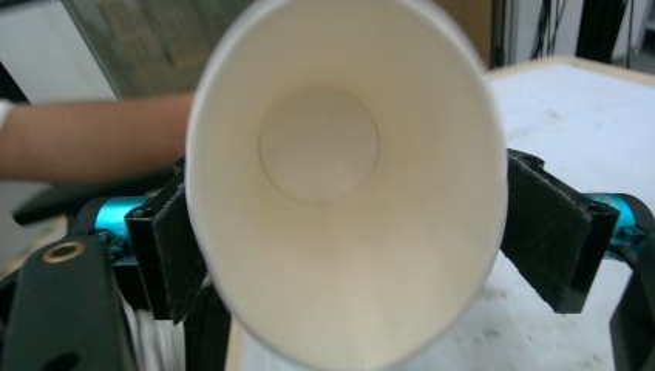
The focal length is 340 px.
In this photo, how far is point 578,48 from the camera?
118.4 centimetres

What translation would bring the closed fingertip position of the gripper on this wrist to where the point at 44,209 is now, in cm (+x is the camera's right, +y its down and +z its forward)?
(-34.0, 2.2, 27.7)

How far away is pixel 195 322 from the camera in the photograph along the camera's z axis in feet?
1.139

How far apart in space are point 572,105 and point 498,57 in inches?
65.40

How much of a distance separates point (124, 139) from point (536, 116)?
0.467 metres

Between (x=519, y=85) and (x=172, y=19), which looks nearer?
(x=519, y=85)

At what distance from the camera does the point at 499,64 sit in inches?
72.52

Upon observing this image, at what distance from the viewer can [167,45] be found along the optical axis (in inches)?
67.42

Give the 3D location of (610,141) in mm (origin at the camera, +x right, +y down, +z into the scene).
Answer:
(288, -44, 338)

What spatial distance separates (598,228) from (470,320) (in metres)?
0.171

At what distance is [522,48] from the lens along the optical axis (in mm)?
1735

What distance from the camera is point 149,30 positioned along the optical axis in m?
1.659

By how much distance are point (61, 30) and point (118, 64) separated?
10.25 inches

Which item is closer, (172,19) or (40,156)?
(40,156)

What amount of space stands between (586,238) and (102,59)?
82.51 inches

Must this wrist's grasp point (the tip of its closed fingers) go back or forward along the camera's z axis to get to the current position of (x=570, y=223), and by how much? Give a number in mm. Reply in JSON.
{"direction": "back", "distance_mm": 44}

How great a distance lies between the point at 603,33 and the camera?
1.091 m

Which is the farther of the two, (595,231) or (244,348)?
(244,348)

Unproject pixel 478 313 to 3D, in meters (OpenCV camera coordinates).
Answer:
(0.097, 0.083, 0.215)

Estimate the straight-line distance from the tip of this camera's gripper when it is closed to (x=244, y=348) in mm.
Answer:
175

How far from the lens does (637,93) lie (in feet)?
1.342

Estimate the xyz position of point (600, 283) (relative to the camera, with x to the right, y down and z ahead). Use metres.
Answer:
(0.175, 0.063, 0.213)

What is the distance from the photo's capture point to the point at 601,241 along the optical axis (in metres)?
0.066

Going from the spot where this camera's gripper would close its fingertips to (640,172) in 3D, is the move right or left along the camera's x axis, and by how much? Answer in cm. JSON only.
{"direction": "right", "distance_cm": 26.3}

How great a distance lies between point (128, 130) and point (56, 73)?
1.845 meters

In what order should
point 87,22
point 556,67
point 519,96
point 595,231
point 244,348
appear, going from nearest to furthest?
point 595,231, point 244,348, point 519,96, point 556,67, point 87,22

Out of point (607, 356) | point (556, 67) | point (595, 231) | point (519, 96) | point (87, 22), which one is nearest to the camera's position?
point (595, 231)
